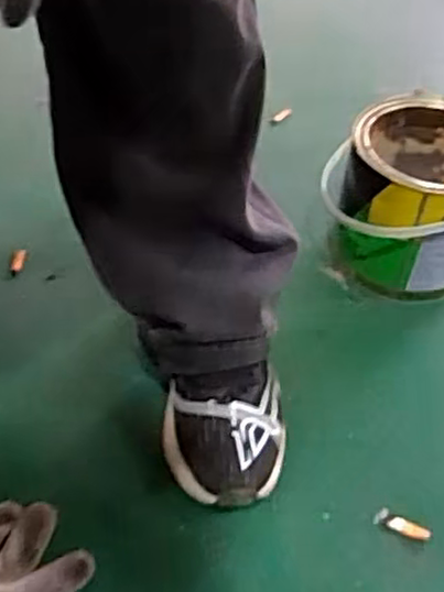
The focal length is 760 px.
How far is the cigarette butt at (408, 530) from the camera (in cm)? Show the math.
Endpoints: (387, 519), (430, 539)
Actual span ≈ 4.0 cm
Span in pixels = √((430 − 387)² + (539 − 519)²) = 47 px
Depth = focal length × actual span / span in pixels = 760 × 4.0 / 47 = 64.7 cm
